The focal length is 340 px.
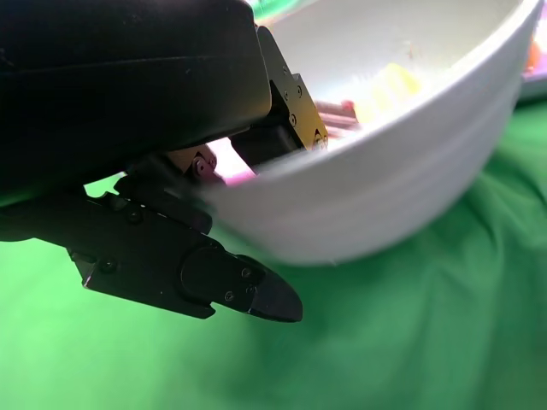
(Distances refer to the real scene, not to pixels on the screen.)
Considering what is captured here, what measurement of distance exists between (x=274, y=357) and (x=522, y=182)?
165 millimetres

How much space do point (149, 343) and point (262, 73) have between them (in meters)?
0.159

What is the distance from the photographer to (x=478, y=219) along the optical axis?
0.177 metres

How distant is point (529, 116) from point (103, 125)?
273 mm

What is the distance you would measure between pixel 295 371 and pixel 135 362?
9.0 centimetres

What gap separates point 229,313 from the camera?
18.3 cm

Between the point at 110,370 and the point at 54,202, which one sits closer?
the point at 54,202

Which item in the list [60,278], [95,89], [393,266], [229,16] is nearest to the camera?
[95,89]

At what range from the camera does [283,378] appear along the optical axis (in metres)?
0.145

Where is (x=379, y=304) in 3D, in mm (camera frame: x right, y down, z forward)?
(48, 47, 158)

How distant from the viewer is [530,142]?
21.0 cm

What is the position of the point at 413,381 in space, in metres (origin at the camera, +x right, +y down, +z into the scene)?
(0.053, 0.070, 0.131)

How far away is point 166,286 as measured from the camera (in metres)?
0.104

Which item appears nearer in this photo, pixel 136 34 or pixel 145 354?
pixel 136 34

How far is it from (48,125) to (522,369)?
0.170m

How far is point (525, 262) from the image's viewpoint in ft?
0.528

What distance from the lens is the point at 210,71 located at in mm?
84

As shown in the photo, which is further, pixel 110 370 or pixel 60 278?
pixel 60 278

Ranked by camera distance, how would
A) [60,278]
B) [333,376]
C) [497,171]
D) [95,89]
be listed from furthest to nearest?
[60,278], [497,171], [333,376], [95,89]

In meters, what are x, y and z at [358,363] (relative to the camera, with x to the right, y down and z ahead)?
(0.034, 0.067, 0.142)

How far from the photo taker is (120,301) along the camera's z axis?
0.220 metres

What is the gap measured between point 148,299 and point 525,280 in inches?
6.45

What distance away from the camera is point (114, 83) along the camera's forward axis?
0.068m
